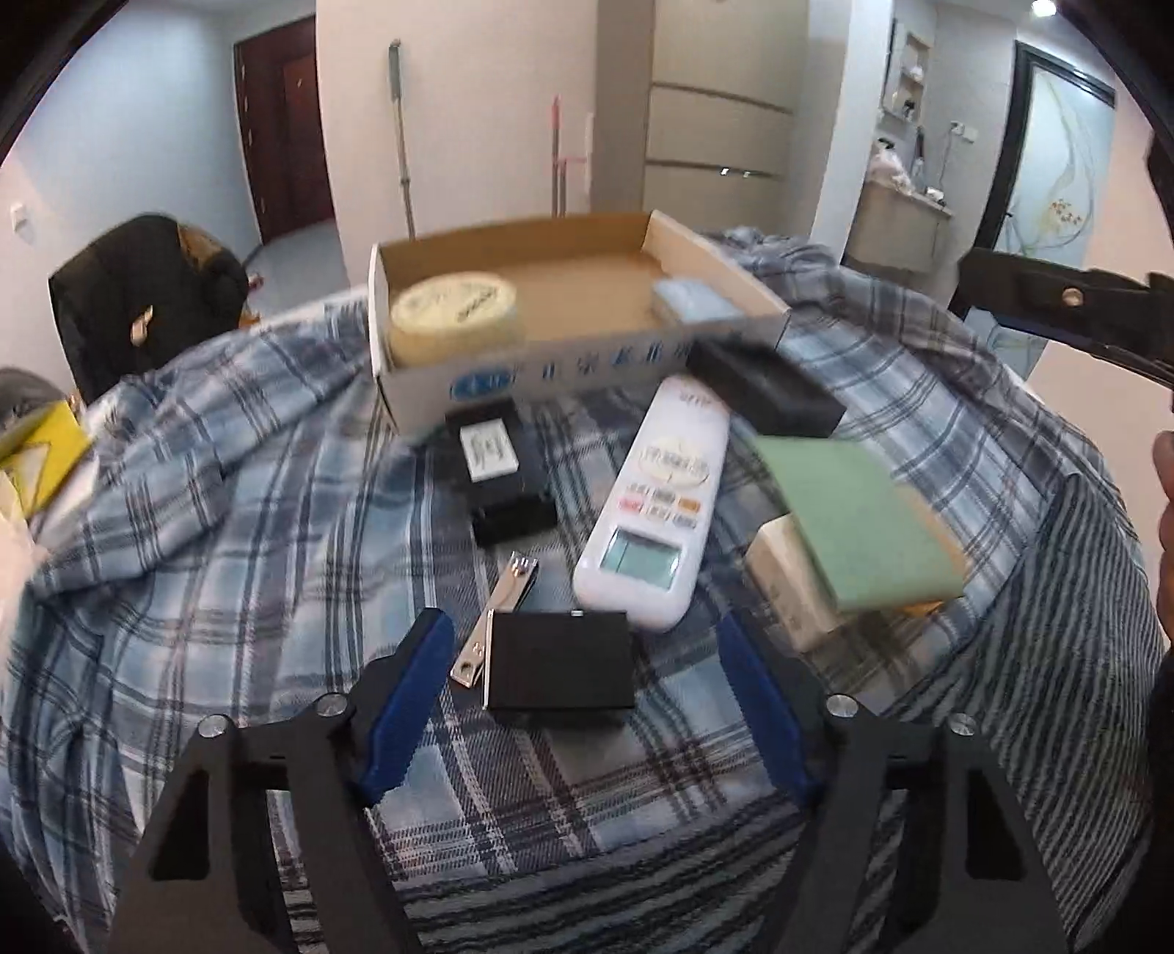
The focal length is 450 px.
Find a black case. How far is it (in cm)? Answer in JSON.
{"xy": [764, 386], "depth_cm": 19.9}
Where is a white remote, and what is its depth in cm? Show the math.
Position in the image: (657, 506)
Edges: (614, 484), (711, 519)
Span in pixels = sqrt((711 - 614)**2 + (519 - 484)**2) = 103 px
True span ~ 4.0 cm
Depth = focal length * true span / span in pixels = 450 * 4.0 / 103 = 17.5 cm
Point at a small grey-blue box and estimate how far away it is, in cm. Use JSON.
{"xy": [693, 301], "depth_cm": 27.5}
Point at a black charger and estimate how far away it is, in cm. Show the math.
Position in the image: (499, 474)
Edges: (462, 482), (543, 461)
Span in pixels = sqrt((543 - 462)**2 + (482 - 461)**2) = 84 px
True span ~ 3.3 cm
Depth = focal length * true span / span in pixels = 450 * 3.3 / 84 = 17.7 cm
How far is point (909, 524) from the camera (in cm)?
15.1
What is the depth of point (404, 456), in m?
0.19
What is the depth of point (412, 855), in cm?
9.5
